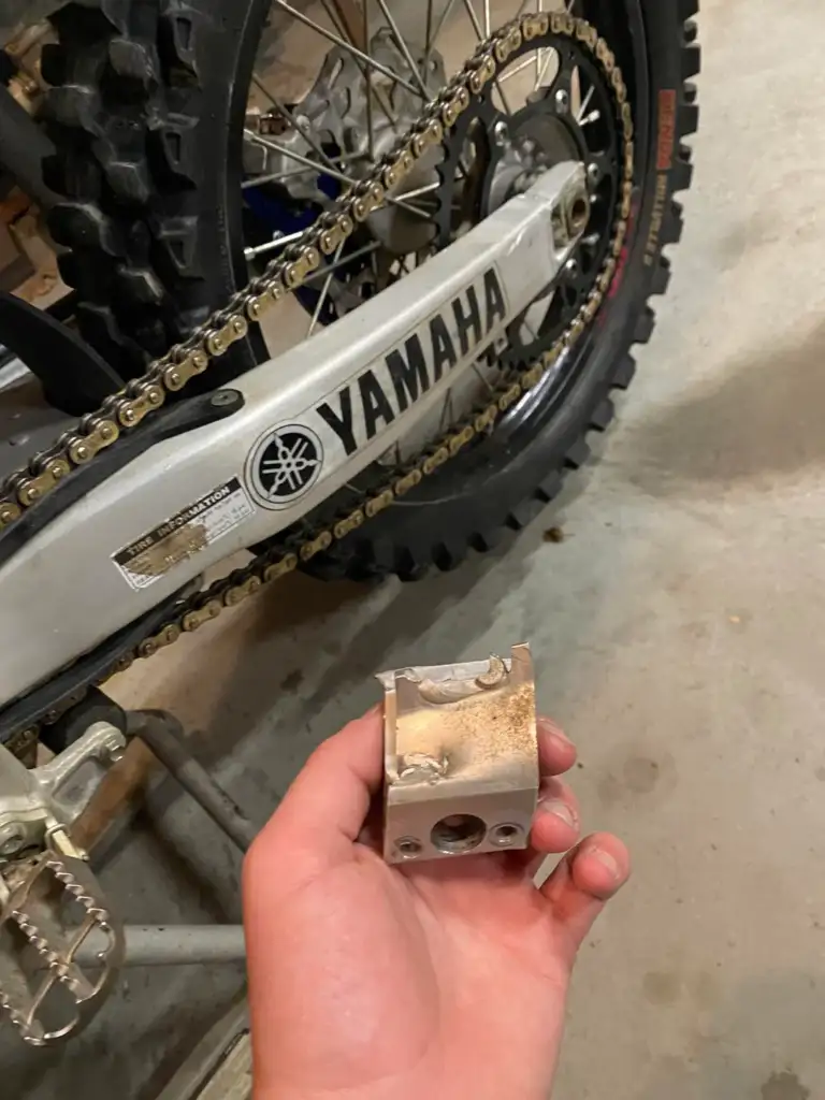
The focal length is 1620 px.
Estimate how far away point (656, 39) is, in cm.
121.8
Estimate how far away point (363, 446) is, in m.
1.00
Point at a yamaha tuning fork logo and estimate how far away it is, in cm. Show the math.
Location: (285, 465)
Endpoints: (262, 504), (308, 428)
Apparent size = √((308 − 262)² + (504 − 428)²) = 89 px
True size ≈ 5.2 cm
Depth = focal length × true size / apparent size = 1620 × 5.2 / 89 = 94.7 cm
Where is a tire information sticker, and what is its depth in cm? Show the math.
Location: (184, 534)
Endpoints: (124, 575), (246, 493)
Apparent size = √((246 − 124)² + (575 − 493)²) = 147 px
True size ≈ 8.4 cm
Depth = focal length × true size / apparent size = 1620 × 8.4 / 147 = 92.6 cm
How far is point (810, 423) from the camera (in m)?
1.41
